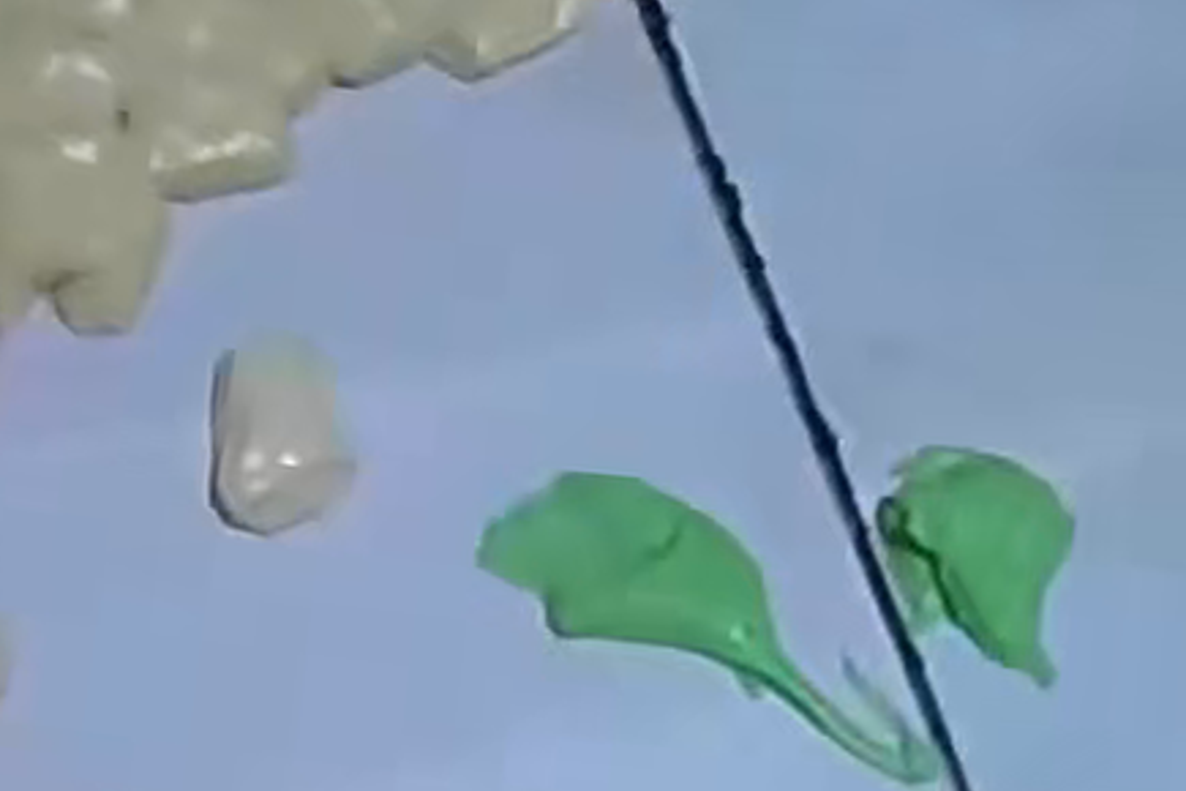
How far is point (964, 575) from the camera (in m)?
0.510
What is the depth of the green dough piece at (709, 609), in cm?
51.2
